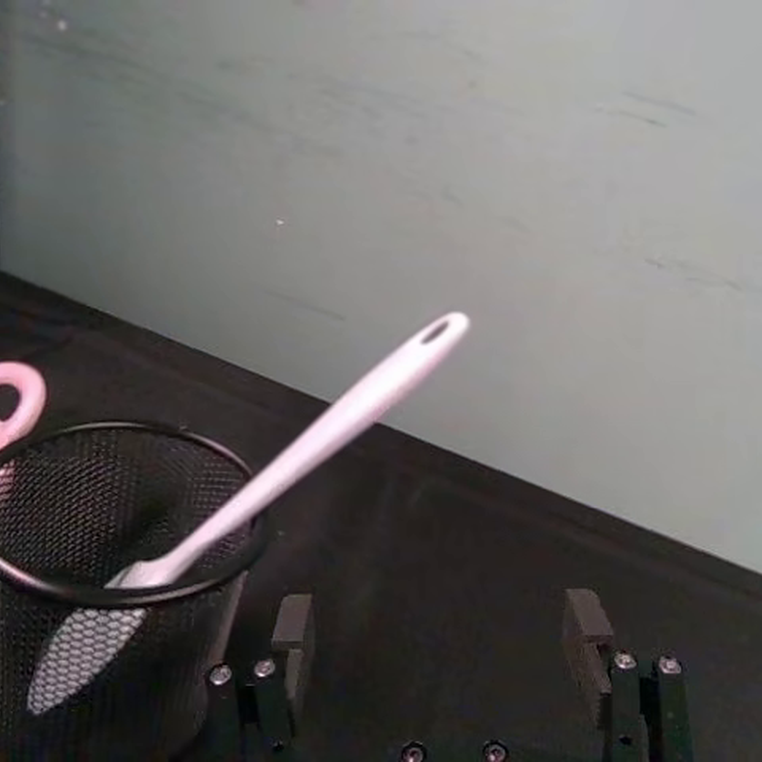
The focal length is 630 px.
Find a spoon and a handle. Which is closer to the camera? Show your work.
Spoon: pixel (67, 667), depth ≈ 17.1 cm
Handle: pixel (419, 356), depth ≈ 19.5 cm
Depths: 17.1 < 19.5
Closer to the camera: spoon
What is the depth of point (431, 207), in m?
0.716
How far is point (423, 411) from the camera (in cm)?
81.8
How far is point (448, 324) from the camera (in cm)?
19.9
